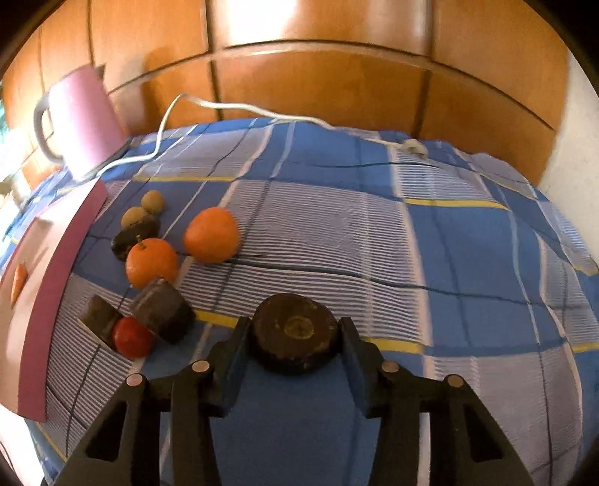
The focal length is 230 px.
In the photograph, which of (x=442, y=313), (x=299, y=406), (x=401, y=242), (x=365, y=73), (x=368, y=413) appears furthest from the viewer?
(x=365, y=73)

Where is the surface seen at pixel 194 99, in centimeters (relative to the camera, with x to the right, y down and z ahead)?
(-17.6, -28.7, 30.4)

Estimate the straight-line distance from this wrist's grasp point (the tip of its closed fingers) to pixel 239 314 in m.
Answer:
0.035

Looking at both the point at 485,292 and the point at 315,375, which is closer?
the point at 315,375

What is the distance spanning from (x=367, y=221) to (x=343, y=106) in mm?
287

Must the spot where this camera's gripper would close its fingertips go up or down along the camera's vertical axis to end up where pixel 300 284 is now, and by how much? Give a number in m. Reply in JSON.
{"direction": "up", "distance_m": 0.022}

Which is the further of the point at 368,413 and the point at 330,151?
the point at 330,151

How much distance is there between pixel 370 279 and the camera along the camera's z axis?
5.93 inches

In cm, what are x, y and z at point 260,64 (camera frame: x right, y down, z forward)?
(-6.2, -35.3, 29.7)

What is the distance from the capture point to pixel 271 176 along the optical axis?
235 millimetres

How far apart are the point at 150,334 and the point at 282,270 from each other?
0.318 ft

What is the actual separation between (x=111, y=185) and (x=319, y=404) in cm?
37.8

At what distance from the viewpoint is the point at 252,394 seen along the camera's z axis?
103 mm

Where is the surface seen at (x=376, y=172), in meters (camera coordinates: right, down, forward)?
(0.091, -0.098, 0.231)

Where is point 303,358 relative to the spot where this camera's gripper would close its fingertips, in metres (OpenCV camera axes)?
(0.003, 0.007, -0.032)

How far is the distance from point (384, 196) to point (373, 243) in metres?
0.074

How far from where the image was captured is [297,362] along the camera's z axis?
9.7 cm

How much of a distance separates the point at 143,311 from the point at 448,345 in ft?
0.587

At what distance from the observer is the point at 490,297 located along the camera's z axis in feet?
0.444

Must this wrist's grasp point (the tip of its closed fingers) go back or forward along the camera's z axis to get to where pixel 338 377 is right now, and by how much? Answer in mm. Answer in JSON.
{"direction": "back", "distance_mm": 20}

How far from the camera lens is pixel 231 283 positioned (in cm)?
15.1

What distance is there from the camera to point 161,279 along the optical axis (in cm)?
11.1

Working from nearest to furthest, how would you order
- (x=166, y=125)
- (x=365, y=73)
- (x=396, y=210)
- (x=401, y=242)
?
(x=401, y=242), (x=396, y=210), (x=365, y=73), (x=166, y=125)

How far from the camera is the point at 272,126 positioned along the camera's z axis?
313mm

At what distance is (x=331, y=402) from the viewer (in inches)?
3.95

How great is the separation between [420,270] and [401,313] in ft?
0.142

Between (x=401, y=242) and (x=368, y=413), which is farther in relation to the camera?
(x=401, y=242)
